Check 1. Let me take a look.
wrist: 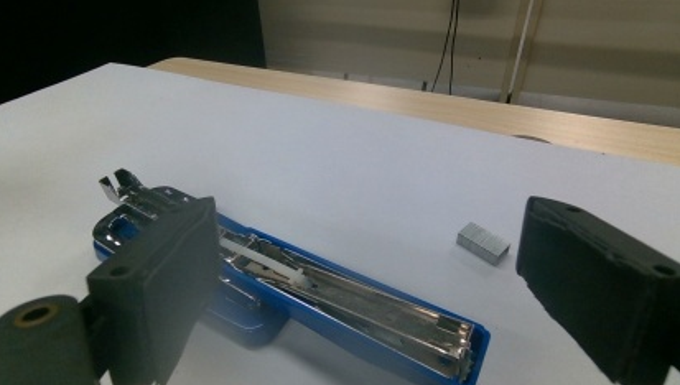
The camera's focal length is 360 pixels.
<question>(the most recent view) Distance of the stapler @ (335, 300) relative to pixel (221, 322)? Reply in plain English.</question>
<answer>From pixel (221, 322) to the stapler @ (335, 300) it is 61 millimetres.</answer>
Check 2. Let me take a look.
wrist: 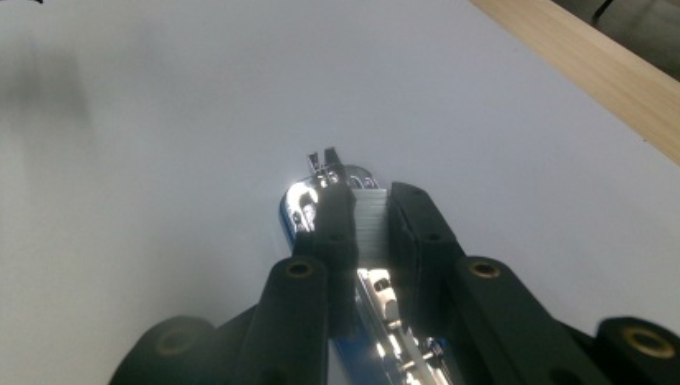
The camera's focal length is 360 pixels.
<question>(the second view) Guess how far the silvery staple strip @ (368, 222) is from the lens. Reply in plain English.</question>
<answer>In camera coordinates, the silvery staple strip @ (368, 222) has a depth of 98 millimetres.</answer>
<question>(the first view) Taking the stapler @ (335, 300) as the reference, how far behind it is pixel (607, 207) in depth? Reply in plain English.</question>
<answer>The depth of pixel (607, 207) exceeds that of the stapler @ (335, 300) by 73 millimetres.</answer>
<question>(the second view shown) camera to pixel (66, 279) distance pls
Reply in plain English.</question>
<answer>Measured from the camera, pixel (66, 279) is 190 millimetres away.</answer>
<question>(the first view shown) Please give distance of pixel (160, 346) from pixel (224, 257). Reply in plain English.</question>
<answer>The vector from pixel (160, 346) to pixel (224, 257) has a length of 99 millimetres.</answer>
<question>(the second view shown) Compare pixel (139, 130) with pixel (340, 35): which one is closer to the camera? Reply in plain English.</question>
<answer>In the comparison between pixel (139, 130) and pixel (340, 35), the closer to the camera is pixel (139, 130).</answer>
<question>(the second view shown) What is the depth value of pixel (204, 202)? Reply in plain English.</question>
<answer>Measured from the camera, pixel (204, 202) is 213 millimetres away.</answer>
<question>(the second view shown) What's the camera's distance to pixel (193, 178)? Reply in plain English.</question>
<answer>Measured from the camera, pixel (193, 178) is 223 millimetres away.</answer>
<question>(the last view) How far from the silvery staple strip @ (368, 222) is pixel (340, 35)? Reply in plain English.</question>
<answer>Pixel (340, 35) and the silvery staple strip @ (368, 222) are 245 millimetres apart.</answer>
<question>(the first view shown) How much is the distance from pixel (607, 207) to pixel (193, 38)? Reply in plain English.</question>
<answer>Taking depth into account, pixel (607, 207) and pixel (193, 38) are 1058 millimetres apart.</answer>
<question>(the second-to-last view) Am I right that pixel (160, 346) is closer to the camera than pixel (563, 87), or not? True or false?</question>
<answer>true</answer>
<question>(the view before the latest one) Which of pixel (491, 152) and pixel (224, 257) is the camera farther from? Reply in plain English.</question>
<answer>Given pixel (491, 152) and pixel (224, 257), the farther one from the lens is pixel (491, 152).</answer>
